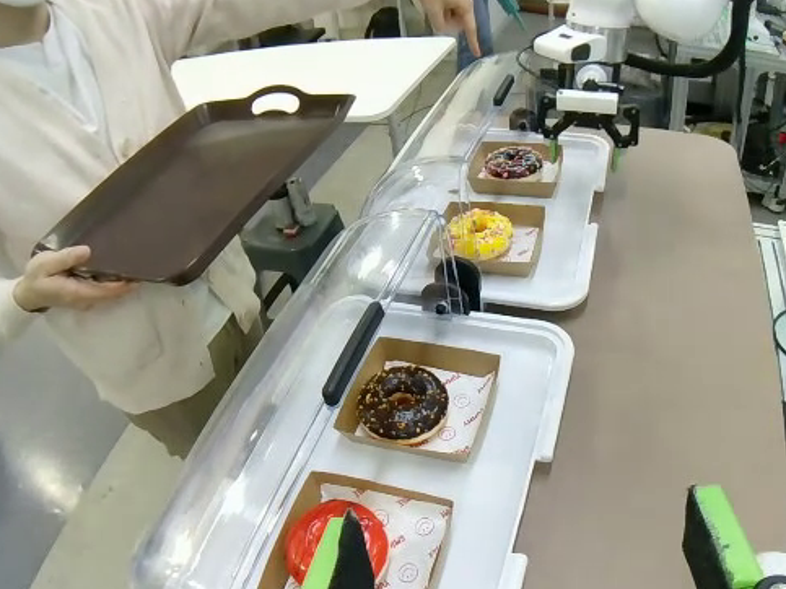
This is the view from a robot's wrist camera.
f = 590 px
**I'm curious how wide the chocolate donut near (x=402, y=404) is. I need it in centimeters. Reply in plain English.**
The chocolate donut near (x=402, y=404): about 9.0 centimeters.

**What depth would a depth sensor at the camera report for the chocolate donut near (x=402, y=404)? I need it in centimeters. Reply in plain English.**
Approximately 58.7 centimeters.

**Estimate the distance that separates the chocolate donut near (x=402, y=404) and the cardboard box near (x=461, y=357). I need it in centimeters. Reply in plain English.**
Best guess: 8.9 centimeters.

